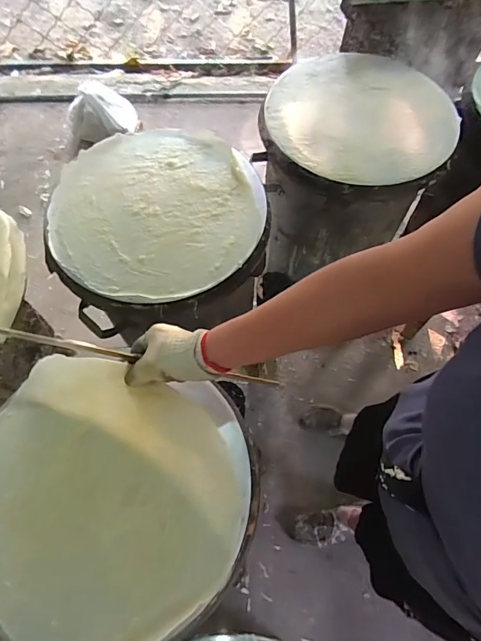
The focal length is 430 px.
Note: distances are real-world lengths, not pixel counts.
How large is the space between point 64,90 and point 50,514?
7.546ft

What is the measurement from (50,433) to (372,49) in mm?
1173

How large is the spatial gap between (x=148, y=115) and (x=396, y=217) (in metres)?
1.551

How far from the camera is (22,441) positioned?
612 millimetres

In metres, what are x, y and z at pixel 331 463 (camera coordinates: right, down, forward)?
(0.291, 0.459, 1.387)

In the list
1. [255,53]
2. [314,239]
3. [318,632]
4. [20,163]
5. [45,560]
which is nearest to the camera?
[45,560]

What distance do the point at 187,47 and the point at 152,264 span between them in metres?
2.342

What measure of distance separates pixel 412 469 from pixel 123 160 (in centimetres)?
71.5

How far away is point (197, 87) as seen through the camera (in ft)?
7.314

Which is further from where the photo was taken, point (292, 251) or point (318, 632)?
point (318, 632)

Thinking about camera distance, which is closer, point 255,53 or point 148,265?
point 148,265

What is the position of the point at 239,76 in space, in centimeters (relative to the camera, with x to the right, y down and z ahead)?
(-0.6, -131.5, 228.9)

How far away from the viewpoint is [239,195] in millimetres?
779

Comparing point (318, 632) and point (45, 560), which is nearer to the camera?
point (45, 560)

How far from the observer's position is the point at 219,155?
0.824 meters

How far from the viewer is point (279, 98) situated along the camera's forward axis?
89.8 cm

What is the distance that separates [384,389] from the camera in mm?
1542

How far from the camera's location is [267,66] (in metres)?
2.361

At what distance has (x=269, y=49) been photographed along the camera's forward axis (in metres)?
2.455

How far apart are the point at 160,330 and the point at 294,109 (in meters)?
0.611

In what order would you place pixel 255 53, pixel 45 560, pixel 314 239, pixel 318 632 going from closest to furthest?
pixel 45 560 → pixel 314 239 → pixel 318 632 → pixel 255 53

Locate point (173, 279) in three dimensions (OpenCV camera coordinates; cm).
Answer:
(-11.1, -6.9, 70.8)

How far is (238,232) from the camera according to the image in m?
0.752
